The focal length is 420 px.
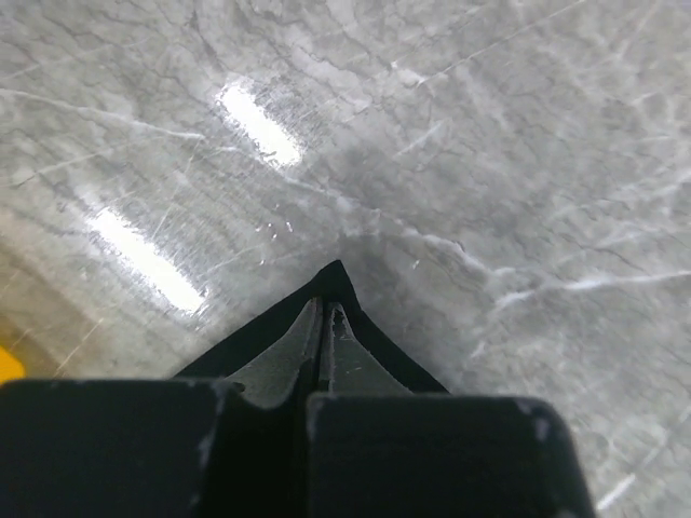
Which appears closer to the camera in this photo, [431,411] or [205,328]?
[431,411]

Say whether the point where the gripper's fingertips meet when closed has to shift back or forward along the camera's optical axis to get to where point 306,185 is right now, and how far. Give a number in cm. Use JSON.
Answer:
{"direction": "forward", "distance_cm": 5.1}

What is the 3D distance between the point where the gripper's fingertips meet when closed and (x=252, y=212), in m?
0.076

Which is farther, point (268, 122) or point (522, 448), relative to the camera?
point (268, 122)

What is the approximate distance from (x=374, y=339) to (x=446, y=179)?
0.087 metres

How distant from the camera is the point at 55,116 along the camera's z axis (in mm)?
186

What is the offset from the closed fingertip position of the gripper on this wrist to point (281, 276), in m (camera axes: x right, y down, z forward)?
(-0.025, -0.010, 0.059)

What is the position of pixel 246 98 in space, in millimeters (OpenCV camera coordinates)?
(-44, -74, 191)

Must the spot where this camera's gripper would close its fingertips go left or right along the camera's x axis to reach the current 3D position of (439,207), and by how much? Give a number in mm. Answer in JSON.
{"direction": "right", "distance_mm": 53}

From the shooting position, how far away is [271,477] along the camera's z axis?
5.8 cm

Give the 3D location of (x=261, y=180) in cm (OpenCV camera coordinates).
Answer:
(-3.9, -3.8, 19.9)

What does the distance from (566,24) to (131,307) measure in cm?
24.8

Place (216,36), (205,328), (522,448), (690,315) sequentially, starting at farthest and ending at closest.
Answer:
(690,315) > (205,328) > (216,36) > (522,448)

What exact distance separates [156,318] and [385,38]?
0.564ft

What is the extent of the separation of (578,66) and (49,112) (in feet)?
0.805

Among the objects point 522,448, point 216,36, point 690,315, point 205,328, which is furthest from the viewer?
point 690,315

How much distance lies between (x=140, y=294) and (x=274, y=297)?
65mm

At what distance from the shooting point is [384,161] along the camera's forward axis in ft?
0.660

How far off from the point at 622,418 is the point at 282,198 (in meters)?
0.227

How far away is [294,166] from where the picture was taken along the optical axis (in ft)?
0.651

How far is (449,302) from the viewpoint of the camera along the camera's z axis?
0.713ft

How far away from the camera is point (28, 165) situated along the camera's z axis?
0.189 m

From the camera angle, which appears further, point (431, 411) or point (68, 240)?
point (68, 240)

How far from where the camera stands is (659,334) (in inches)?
9.10

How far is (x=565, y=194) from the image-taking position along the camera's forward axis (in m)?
0.212

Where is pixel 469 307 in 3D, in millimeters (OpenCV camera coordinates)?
(65, 23, 219)

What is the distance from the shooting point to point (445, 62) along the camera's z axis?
0.195 metres
